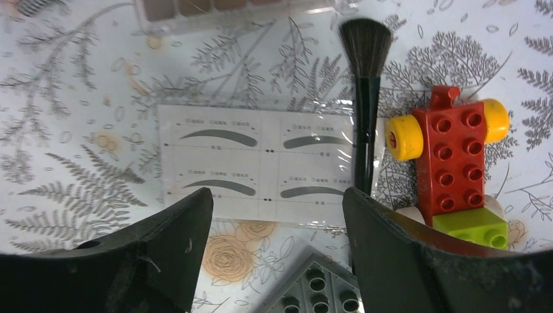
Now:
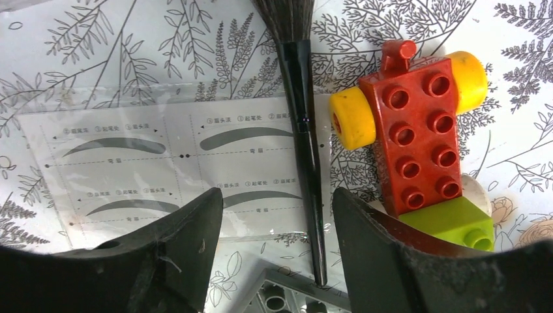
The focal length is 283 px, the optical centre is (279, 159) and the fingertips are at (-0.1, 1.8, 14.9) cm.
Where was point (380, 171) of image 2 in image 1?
[419, 183]
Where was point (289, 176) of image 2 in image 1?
[346, 178]
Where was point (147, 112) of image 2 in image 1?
[250, 114]
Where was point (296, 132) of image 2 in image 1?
[359, 143]
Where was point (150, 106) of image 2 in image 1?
[253, 110]
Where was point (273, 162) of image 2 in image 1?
[336, 165]
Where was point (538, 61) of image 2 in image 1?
[549, 114]
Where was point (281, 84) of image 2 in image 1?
[353, 106]
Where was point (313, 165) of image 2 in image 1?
[368, 171]
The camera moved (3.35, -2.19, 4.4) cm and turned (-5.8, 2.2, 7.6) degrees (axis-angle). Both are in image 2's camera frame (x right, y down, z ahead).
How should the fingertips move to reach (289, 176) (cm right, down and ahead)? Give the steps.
Same point in image 1: (346, 178)
Lens distortion: small
Corrected for the turn = (346, 178) rotated by (5.8, -2.2, -7.6) degrees = (335, 141)
Parallax in x = 335 - 289 = 46 px
Pixels from centre = 335 - 279 = 56 px
Depth = (focal length * move right - pixels from centre * move ahead) / parallax = (283 * 3.35 - 56 * 4.4) / 46 = (948.05 - 246.4) / 46 = 701.65 / 46 = 15.3 cm
Right of the camera = (x - centre x) * depth / focal length = (289 - 279) * 15.3 / 283 = 0.5 cm
Down from the camera = (y - centre y) * depth / focal length = (176 - 159) * 15.3 / 283 = 0.9 cm
From the fingertips = (right, down, depth) - fingertips = (0.5, 0.9, 15.3) - (-0.1, 1.8, 14.9) = (0.6, -0.9, 0.4) cm
Between the fingers? maybe
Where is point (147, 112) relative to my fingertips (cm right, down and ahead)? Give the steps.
Same point in image 1: (250, 114)
Lens distortion: small
Corrected for the turn = (250, 114) rotated by (5.8, -2.2, -7.6) degrees = (230, 89)
Parallax in x = 230 - 147 = 83 px
Pixels from centre = 230 - 279 = -49 px
Depth = (focal length * move right - pixels from centre * move ahead) / parallax = (283 * 3.35 - (-49) * 4.4) / 83 = (948.05 - (-215.6)) / 83 = 1163.65 / 83 = 14.0 cm
Right of the camera = (x - centre x) * depth / focal length = (147 - 279) * 14.0 / 283 = -6.5 cm
Down from the camera = (y - centre y) * depth / focal length = (112 - 159) * 14.0 / 283 = -2.3 cm
From the fingertips = (right, down, depth) - fingertips = (-6.5, -2.3, 14.0) - (-0.1, 1.8, 14.9) = (-6.4, -4.1, -0.9) cm
Between the fingers? no
